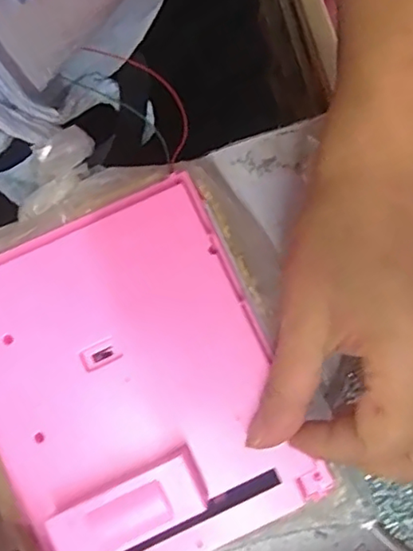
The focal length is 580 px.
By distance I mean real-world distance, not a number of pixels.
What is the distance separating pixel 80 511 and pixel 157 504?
0.030 metres

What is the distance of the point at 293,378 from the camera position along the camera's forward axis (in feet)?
0.747

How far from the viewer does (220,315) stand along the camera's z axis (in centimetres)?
25.7

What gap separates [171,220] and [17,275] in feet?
0.239

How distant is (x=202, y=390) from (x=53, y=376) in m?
0.066

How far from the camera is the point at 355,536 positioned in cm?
29.4

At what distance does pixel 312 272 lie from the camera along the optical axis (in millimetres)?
223

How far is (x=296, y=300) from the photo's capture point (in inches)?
8.97

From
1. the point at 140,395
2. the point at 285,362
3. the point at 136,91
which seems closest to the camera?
the point at 285,362

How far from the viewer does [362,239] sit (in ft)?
0.691

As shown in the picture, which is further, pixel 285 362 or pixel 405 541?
pixel 405 541

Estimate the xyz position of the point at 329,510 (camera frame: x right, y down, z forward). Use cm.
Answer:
(5.7, 10.8, 26.8)

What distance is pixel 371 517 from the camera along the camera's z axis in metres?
0.270

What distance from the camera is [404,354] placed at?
196 mm

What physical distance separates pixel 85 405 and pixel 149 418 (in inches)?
1.12

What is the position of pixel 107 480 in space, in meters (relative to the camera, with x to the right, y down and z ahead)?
(-0.042, 0.087, 0.251)

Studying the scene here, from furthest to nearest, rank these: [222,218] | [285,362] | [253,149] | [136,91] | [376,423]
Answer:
[136,91] → [253,149] → [222,218] → [285,362] → [376,423]

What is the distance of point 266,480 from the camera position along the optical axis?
246 millimetres

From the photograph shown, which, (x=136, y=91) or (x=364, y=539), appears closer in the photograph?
(x=364, y=539)

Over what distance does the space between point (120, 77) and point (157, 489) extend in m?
0.256

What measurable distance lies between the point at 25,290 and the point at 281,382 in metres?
0.120

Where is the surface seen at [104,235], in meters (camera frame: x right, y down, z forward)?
(-0.046, -0.018, 0.266)

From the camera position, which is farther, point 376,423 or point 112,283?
point 112,283
